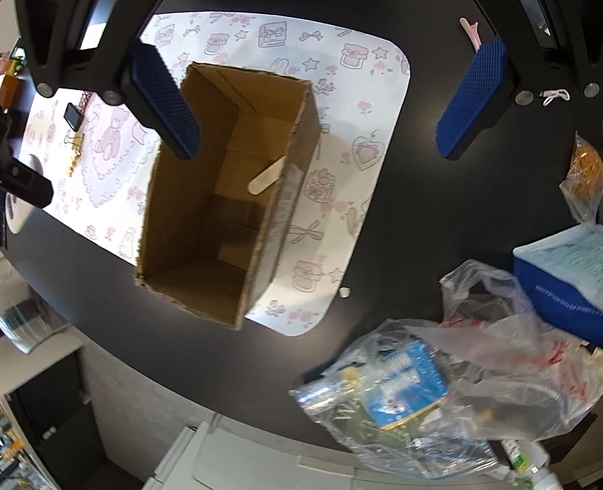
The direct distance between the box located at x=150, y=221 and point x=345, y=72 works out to 272 millimeters.
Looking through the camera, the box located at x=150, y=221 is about 217 millimeters away.
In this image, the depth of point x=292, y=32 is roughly 289 millimeters.
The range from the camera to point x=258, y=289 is 241 millimeters.
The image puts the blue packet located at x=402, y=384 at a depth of 320 millimeters.
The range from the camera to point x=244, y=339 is 365 millimeters.
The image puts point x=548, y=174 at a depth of 270 millimeters.
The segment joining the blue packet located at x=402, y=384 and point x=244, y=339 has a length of 221 millimeters.
